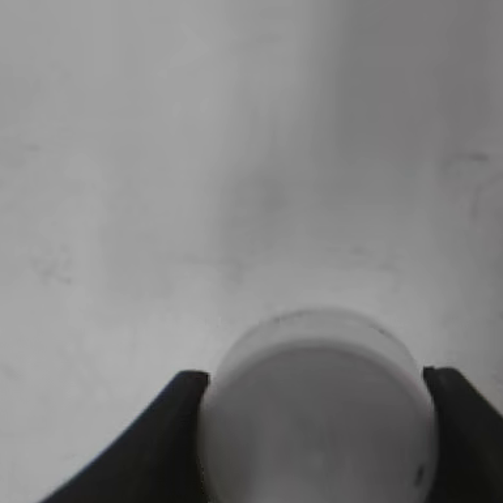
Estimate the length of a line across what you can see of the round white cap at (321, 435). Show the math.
True span ≈ 3.9 cm
Edge pixels: (197, 435), (437, 435)
Span in pixels = 437 − 197 = 240 px
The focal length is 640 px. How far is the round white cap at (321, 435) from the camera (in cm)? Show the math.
Depth = focal length × true span ÷ span in pixels = 640 × 3.9 ÷ 240 = 10.4 cm
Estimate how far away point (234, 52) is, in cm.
16.6
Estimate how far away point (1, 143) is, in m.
0.171
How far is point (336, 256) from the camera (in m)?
0.174
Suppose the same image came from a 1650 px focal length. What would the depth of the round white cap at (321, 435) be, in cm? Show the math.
Depth = focal length × true span ÷ span in pixels = 1650 × 3.9 ÷ 240 = 26.8 cm
